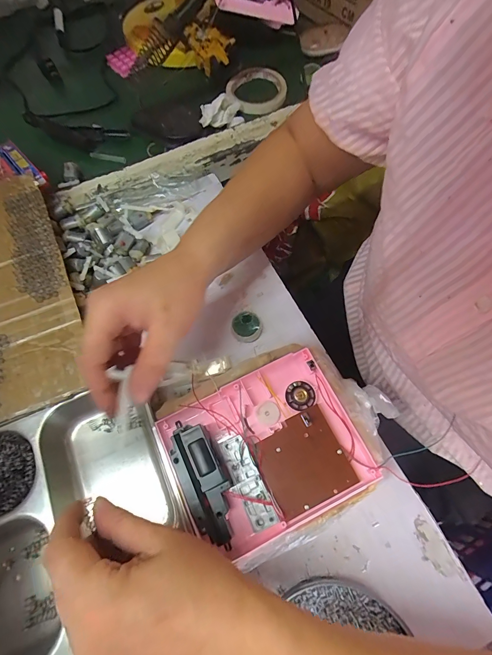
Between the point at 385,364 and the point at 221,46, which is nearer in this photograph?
the point at 385,364

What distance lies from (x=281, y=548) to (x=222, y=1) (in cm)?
72.2

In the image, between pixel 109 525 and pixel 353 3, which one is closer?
pixel 109 525

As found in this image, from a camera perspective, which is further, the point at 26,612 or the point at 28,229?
the point at 28,229

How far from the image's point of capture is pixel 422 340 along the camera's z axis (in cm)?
26.8

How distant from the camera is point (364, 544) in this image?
0.298 meters

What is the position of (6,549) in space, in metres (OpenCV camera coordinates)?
(-0.220, 0.204, 0.302)

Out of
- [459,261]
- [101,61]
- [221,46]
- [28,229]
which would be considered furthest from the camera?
[101,61]

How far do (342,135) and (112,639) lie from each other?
14.54 inches

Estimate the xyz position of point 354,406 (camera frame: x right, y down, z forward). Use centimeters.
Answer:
(10.2, 7.4, 30.6)

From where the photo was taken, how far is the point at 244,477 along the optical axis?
0.941ft

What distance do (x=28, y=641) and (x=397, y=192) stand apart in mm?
459

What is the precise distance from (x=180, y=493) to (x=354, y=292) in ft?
1.028

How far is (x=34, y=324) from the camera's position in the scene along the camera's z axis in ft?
1.117

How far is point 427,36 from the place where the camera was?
0.609 ft

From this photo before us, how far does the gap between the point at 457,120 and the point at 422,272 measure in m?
0.097

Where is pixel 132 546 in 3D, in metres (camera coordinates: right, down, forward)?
(-0.069, 0.134, 0.200)

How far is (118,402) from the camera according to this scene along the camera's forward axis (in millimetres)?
237

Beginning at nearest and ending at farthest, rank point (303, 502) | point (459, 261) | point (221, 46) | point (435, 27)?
point (435, 27)
point (459, 261)
point (303, 502)
point (221, 46)

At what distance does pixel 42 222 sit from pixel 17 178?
0.227 feet

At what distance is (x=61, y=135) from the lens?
1.559ft

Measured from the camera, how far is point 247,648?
0.556ft

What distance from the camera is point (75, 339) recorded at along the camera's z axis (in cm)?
33.4
